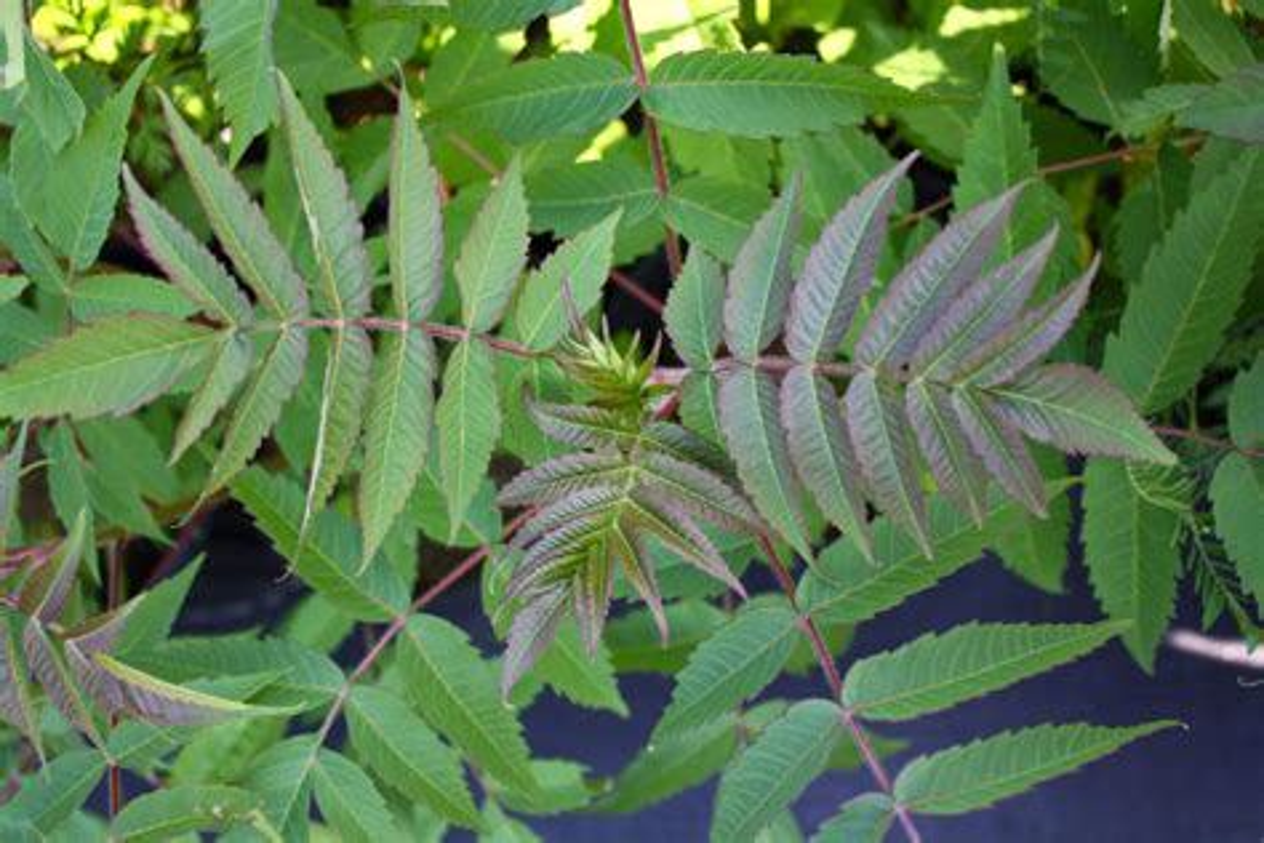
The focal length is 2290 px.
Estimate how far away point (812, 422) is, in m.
0.567
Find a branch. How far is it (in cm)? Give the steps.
Position in the image: (404, 622)
Edge pixels: (316, 742), (526, 510)
Span in pixels = sqrt((526 - 316)^2 + (742 - 510)^2) = 313 px
True span ≈ 9.2 cm
Distance from the camera = focal length * true span / span in pixels = 2290 * 9.2 / 313 = 67.3 cm
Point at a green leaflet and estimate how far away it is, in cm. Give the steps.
Position in the image: (1009, 764)
Edge pixels: (897, 796), (1177, 724)
Span in pixels = sqrt((1177 - 897)^2 + (796 - 724)^2) = 289 px
True span ≈ 7.8 cm
Distance from the camera = focal length * true span / span in pixels = 2290 * 7.8 / 289 = 61.8 cm
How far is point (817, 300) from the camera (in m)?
0.568
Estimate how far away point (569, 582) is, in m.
0.558
